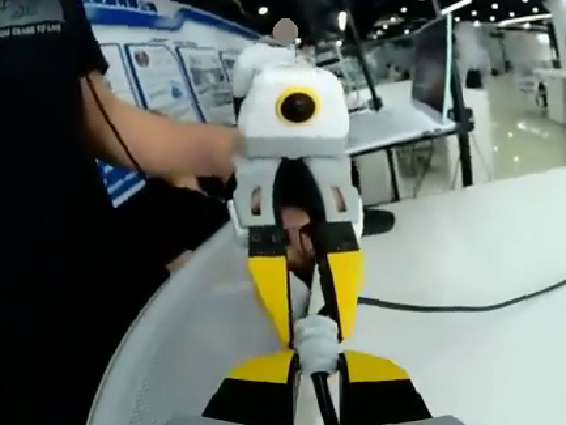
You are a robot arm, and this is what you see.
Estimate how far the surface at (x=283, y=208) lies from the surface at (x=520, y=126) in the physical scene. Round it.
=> 411 cm
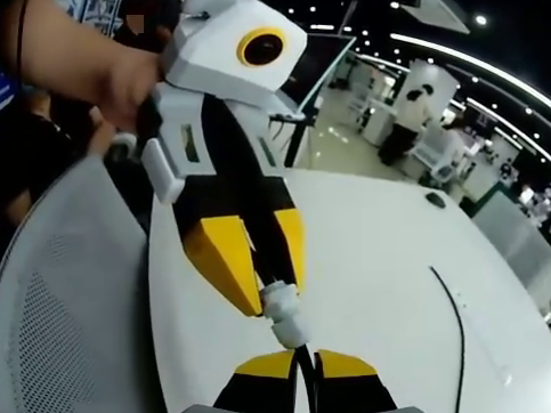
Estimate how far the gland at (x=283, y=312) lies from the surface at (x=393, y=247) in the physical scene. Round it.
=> 49 cm
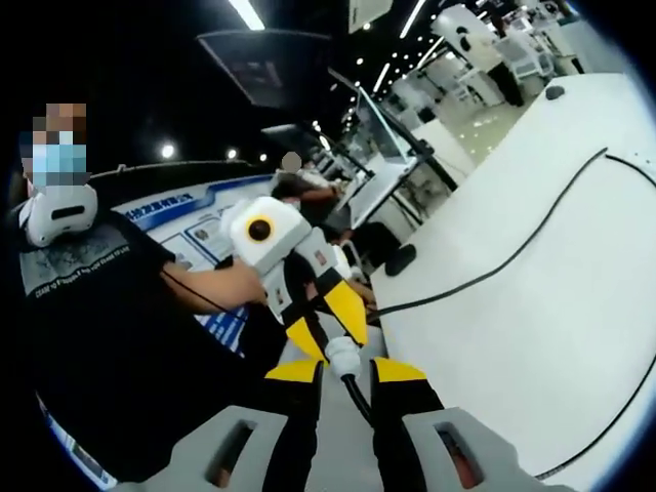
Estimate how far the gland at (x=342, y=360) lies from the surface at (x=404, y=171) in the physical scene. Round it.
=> 52 cm
